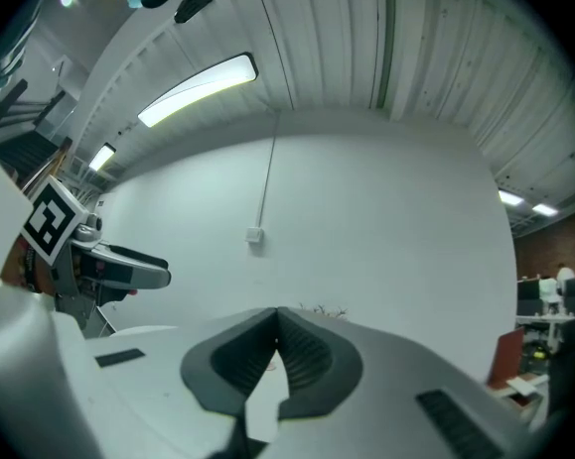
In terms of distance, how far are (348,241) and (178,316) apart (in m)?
1.215

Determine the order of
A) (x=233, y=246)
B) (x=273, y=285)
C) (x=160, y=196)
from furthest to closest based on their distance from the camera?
1. (x=160, y=196)
2. (x=233, y=246)
3. (x=273, y=285)

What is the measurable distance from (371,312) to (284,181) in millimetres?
902

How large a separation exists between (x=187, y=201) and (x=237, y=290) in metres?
0.895

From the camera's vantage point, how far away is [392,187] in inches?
31.31

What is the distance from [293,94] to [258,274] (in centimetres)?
151.5

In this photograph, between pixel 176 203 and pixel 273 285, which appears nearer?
pixel 273 285

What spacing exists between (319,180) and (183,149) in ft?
5.591

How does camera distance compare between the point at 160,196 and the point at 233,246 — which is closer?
the point at 233,246

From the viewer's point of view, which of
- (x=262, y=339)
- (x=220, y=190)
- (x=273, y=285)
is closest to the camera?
(x=262, y=339)

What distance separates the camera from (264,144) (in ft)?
3.705

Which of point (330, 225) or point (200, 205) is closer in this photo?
point (330, 225)

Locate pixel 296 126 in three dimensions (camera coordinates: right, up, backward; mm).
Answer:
(85, 877, -1131)

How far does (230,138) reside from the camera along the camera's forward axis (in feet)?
4.188

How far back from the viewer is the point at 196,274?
0.883 metres

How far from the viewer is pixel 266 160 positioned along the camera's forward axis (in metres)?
1.063

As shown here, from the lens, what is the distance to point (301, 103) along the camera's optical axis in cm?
117.8

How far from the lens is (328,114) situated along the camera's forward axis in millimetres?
1114

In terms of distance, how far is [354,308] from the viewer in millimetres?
647

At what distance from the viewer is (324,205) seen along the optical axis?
85.0 centimetres

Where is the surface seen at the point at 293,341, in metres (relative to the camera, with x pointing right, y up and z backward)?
(0.005, -0.072, -0.082)

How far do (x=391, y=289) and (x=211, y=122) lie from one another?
85.46 inches

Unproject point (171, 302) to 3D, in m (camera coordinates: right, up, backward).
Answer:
(-0.848, -0.542, -0.852)
